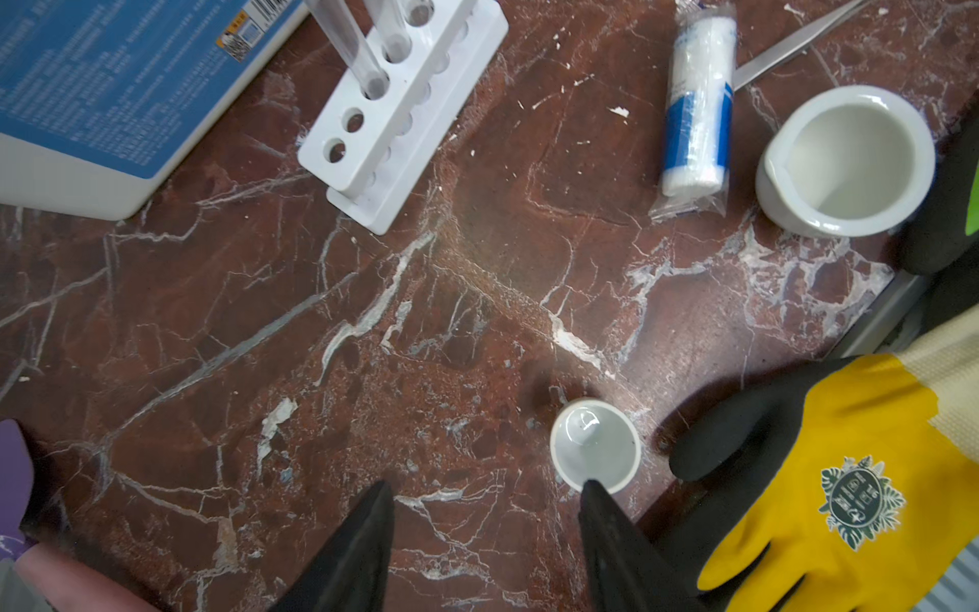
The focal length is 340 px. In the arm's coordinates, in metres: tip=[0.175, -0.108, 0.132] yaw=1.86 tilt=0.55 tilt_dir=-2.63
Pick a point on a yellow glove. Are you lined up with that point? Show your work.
Yellow glove: at (861, 521)
Going straight down, the gripper lands at: (511, 405)
Gap right in the image ≈ 0.177 m
Gap up in the image ≈ -0.045 m
Image right, in the arm's axes = (cos(yaw), sin(yaw)) = (cos(1.86), sin(1.86)) = (-0.285, 0.958)
Image up, in the arm's axes = (-sin(yaw), cos(yaw)) = (-0.958, -0.285)
Move = gap right · image right + gap up · image up = 0.177 · (-0.285, 0.958) + (-0.045) · (-0.958, -0.285) = (-0.007, 0.182) m
Goal = tip + move = (0.175, -0.108) + (-0.007, 0.182) = (0.168, 0.074) m
Length of the move = √((-0.007)² + 0.182²) = 0.182 m
Lined up (within 0.02 m)? 0.182 ≥ 0.02, so no
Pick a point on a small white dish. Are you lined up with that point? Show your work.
Small white dish: at (596, 449)
Going straight down, the gripper lands at: (511, 405)
Gap right in the image ≈ 0.048 m
Gap up in the image ≈ -0.016 m
Image right, in the arm's axes = (cos(yaw), sin(yaw)) = (cos(1.86), sin(1.86)) = (-0.285, 0.958)
Image up, in the arm's axes = (-sin(yaw), cos(yaw)) = (-0.958, -0.285)
Move = gap right · image right + gap up · image up = 0.048 · (-0.285, 0.958) + (-0.016) · (-0.958, -0.285) = (0.002, 0.051) m
Goal = tip + move = (0.175, -0.108) + (0.002, 0.051) = (0.177, -0.057) m
Length of the move = √(0.002² + 0.051²) = 0.051 m
Lined up (within 0.02 m)? 0.051 ≥ 0.02, so no
